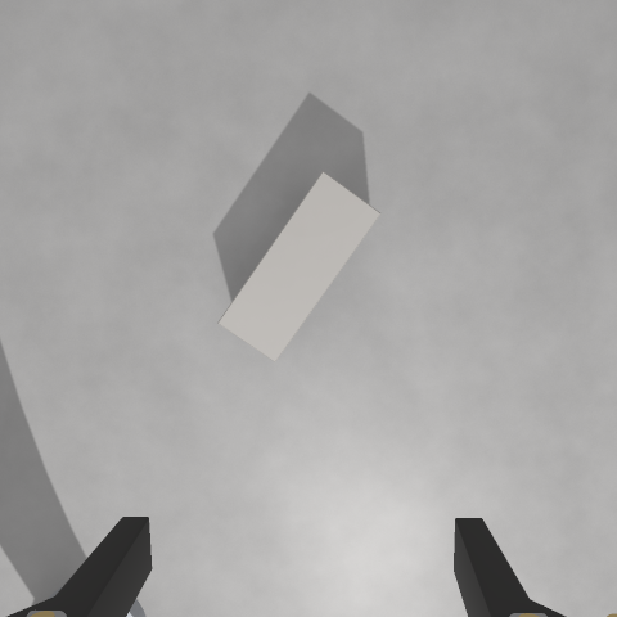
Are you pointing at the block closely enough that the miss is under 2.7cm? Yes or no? No.
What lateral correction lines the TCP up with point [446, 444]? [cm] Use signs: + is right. +9.4
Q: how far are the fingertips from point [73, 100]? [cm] 39.3
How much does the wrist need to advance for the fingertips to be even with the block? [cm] 23.9
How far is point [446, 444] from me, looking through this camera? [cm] 46.4
